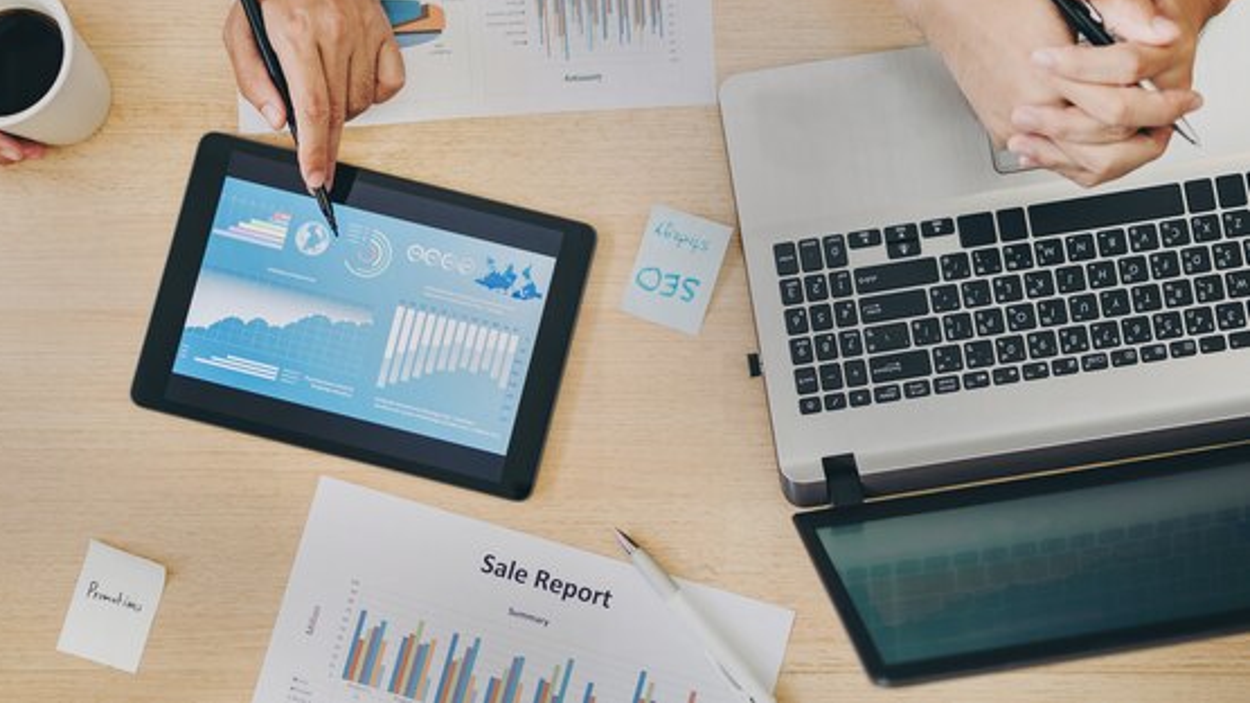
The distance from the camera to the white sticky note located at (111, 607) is one hundred seven centimetres.
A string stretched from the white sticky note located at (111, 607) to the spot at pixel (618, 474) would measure thirty centimetres.
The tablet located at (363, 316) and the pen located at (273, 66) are sixteen centimetres apart.
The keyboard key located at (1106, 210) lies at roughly one hundred three centimetres from the camera.
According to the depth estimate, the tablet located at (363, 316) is one hundred seven centimetres from the camera.
